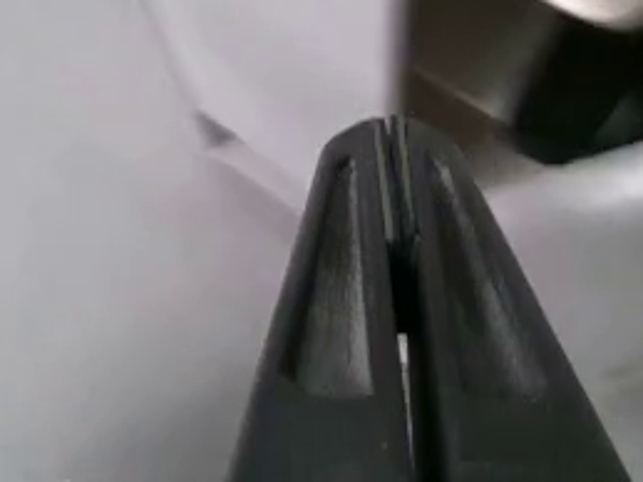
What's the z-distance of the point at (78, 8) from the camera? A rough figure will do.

I'd estimate 1.04 metres.

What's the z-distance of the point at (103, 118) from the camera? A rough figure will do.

I'd estimate 0.99 metres.

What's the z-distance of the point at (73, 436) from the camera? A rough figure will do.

I'd estimate 0.92 metres.

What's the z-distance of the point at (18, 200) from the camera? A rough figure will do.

I'd estimate 0.97 metres.

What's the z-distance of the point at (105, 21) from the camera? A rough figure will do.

I'd estimate 1.03 metres.

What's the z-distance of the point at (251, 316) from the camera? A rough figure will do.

I'd estimate 0.92 metres.

